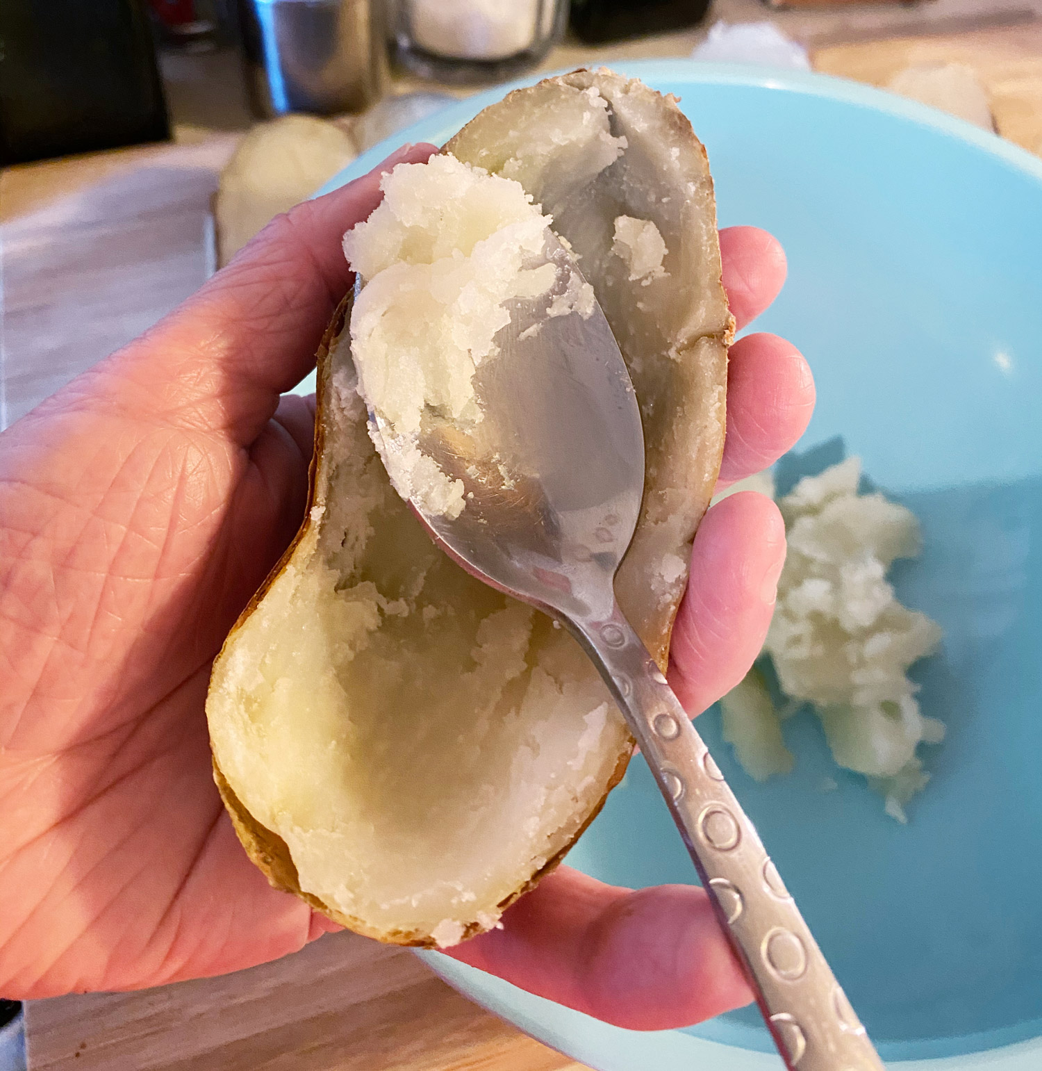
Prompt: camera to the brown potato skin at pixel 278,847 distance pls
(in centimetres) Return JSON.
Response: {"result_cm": 20.0}

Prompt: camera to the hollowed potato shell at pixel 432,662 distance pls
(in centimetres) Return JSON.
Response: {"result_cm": 23.4}

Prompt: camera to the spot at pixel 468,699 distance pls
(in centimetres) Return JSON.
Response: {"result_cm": 22.8}

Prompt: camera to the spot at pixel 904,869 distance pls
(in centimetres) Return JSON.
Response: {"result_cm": 29.2}

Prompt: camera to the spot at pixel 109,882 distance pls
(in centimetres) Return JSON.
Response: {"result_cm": 23.1}

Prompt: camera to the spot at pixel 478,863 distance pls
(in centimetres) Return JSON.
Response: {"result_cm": 20.3}

